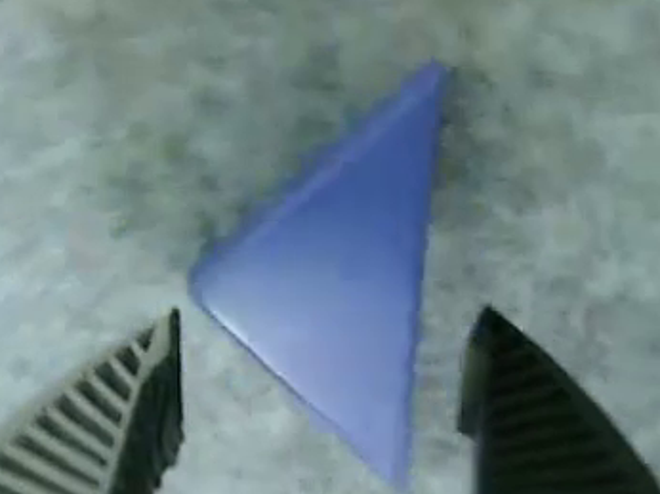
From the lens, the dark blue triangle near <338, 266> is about fourteen centimetres away.
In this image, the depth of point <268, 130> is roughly fourteen centimetres.
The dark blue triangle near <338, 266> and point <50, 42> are six centimetres apart.
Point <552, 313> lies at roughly fifteen centimetres from the camera.
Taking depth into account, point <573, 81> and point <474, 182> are two centimetres apart.
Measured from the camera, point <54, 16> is fourteen centimetres away.
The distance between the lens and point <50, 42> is fourteen centimetres.
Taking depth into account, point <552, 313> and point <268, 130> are six centimetres apart.
